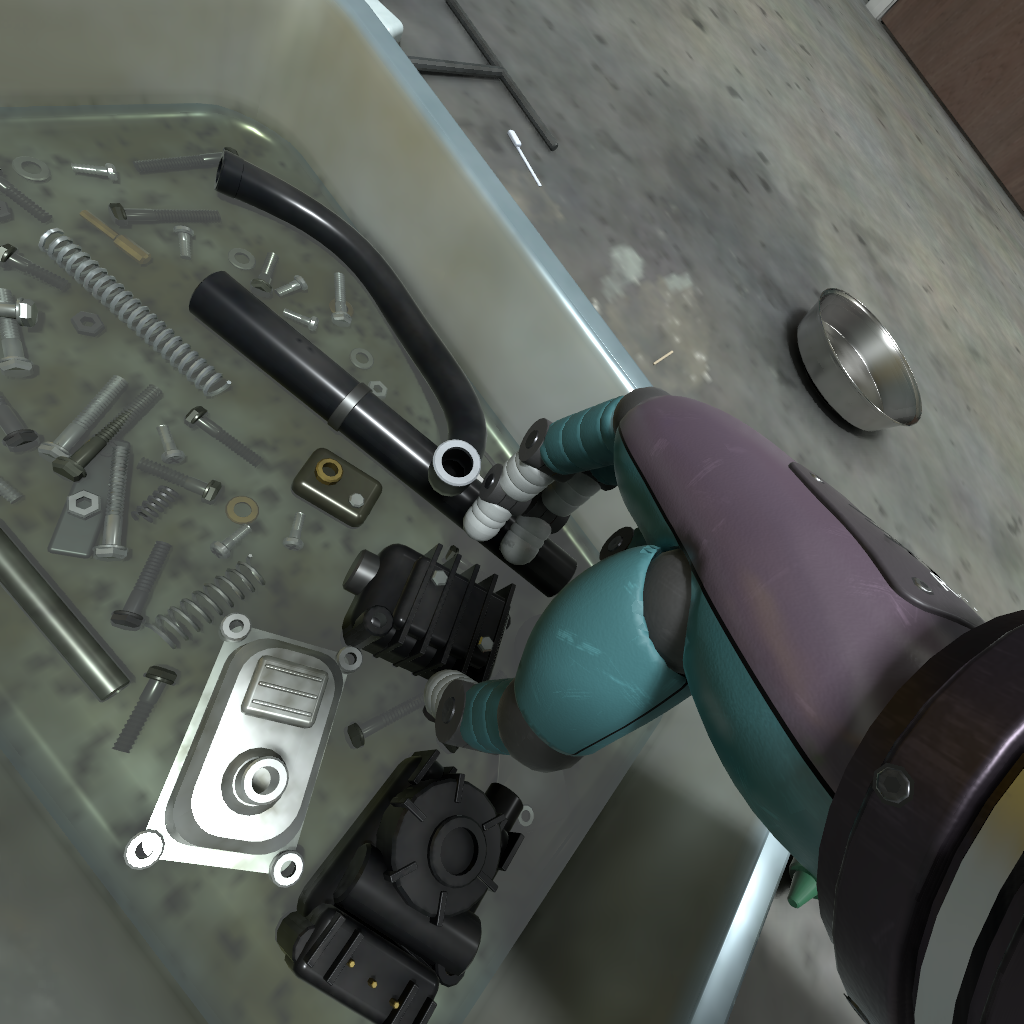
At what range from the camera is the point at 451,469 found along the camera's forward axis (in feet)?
0.719

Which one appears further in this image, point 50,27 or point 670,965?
point 50,27

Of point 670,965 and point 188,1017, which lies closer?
point 188,1017

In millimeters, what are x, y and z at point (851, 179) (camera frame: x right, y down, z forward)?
(530, -519, 890)

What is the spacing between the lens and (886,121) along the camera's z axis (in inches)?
47.59

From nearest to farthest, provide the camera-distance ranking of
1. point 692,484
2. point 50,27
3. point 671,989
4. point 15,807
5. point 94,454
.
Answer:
point 692,484, point 15,807, point 671,989, point 94,454, point 50,27

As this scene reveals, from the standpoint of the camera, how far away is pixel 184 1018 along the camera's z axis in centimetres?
13.9

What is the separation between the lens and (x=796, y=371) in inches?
21.02

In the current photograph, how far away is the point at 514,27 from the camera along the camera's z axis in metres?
0.505

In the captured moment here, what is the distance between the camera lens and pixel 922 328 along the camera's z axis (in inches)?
30.95

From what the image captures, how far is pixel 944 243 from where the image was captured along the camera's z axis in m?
1.053

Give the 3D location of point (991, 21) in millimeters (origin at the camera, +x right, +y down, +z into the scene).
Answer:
(1338, -1369, 1592)

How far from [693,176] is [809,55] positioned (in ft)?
2.623

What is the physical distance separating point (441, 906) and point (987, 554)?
689 millimetres

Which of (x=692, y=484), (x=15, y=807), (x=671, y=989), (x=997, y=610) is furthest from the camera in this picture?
(x=997, y=610)

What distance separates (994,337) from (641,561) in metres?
1.229

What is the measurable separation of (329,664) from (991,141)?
2.419 metres

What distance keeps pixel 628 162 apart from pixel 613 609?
0.545 m

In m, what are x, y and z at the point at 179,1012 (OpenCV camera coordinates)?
(-0.081, 0.122, 0.139)

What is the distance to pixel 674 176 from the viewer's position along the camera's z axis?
0.559m

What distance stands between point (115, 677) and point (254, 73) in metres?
0.262

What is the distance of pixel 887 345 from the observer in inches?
22.89
